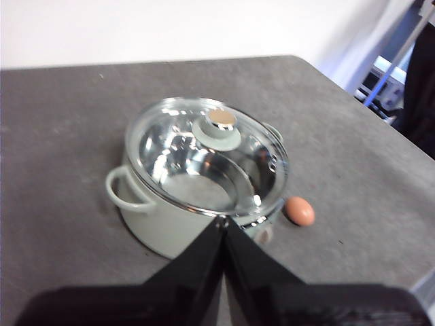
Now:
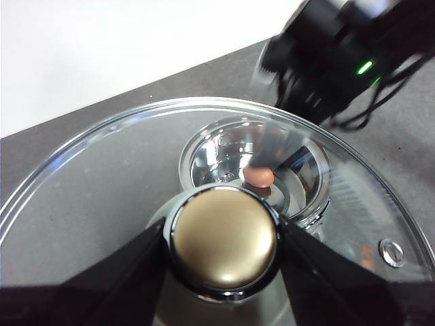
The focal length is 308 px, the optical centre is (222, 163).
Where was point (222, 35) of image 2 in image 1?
[190, 39]
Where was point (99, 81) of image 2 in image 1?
[46, 43]
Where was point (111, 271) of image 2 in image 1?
on the gripper
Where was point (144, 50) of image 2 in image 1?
[106, 26]
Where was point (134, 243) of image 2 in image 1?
on the gripper
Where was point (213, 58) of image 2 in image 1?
[176, 60]
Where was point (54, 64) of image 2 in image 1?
out of view
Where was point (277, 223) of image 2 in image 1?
on the gripper
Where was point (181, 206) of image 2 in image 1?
moved
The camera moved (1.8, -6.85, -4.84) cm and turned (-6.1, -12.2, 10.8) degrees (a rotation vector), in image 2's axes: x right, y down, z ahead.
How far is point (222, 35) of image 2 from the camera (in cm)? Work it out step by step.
In image 1: (190, 39)
Lens distortion: small
With the camera's turn undone = (190, 39) rotated by (6.1, 12.2, -10.8) degrees = (229, 3)
Disparity in y = 3 − 35 = -32 px
Pixels from centre = 3 − 163 = -160 px
Depth = (focal length × move down − pixels from centre × move ahead) ÷ disparity = (308 × (-6.85) − (-160) × (-4.84)) ÷ (-32) = (-2109.8 − 774.4) ÷ (-32) = -2884.2 ÷ (-32) = 90.1 cm
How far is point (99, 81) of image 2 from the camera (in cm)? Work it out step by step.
In image 1: (46, 43)
Lens distortion: small
With the camera's turn undone = (46, 43) rotated by (6.1, 12.2, -10.8) degrees = (99, 46)
Disparity in y = 46 − 81 = -35 px
Pixels from centre = 46 − 163 = -117 px
Depth = (focal length × move down − pixels from centre × move ahead) ÷ disparity = (308 × (-6.85) − (-117) × (-4.84)) ÷ (-35) = (-2109.8 − 566.28) ÷ (-35) = -2676.08 ÷ (-35) = 76.5 cm
